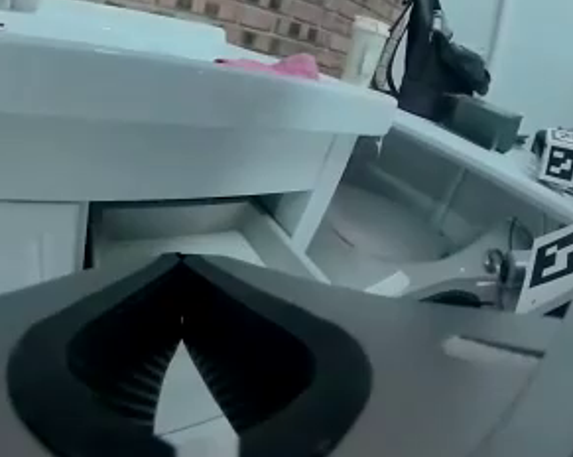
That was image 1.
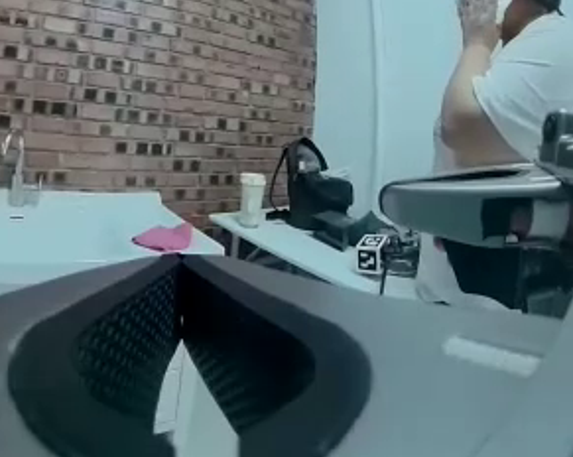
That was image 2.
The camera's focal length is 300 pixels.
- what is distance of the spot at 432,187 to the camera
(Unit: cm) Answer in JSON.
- {"value_cm": 18.3}
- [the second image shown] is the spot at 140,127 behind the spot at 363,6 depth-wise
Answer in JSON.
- {"value": false}
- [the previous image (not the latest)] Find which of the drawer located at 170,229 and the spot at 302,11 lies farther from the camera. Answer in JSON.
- {"value": "spot at 302,11"}
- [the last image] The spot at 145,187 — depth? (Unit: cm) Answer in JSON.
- {"value_cm": 101.0}
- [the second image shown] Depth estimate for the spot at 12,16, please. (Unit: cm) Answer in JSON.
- {"value_cm": 47.9}
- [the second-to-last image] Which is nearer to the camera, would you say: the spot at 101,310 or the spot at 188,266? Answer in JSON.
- {"value": "spot at 101,310"}
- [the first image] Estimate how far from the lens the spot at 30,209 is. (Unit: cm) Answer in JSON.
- {"value_cm": 18.8}
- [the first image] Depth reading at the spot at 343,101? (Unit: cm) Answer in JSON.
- {"value_cm": 28.0}
